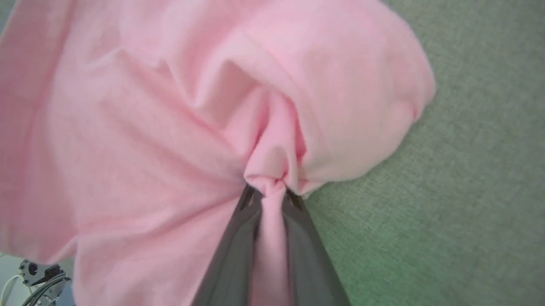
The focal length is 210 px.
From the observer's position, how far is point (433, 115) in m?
0.094

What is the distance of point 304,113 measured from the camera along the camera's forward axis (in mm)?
70

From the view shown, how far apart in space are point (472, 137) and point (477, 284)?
65 mm

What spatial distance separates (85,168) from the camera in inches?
4.23

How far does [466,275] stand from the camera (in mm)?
88

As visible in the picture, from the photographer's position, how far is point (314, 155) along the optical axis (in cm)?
7.5

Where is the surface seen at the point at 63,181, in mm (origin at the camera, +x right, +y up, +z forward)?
(-111, -16, 109)

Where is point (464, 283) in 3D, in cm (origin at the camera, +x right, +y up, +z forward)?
(8.5, -5.8, 8.8)

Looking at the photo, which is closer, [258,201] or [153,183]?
[258,201]

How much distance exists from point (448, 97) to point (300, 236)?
0.304 ft

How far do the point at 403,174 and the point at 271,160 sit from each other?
0.063 meters

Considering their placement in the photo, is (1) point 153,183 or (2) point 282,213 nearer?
(2) point 282,213

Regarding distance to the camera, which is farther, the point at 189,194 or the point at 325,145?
the point at 189,194

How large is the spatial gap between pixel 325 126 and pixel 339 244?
0.200 feet

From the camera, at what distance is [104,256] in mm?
101

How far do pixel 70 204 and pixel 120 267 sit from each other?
4.4 centimetres

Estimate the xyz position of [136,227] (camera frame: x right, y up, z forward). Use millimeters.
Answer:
(-64, -36, 99)

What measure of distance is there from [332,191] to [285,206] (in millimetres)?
35

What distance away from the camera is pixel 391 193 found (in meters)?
0.096

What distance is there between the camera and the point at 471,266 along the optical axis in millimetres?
88

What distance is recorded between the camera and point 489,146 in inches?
3.52
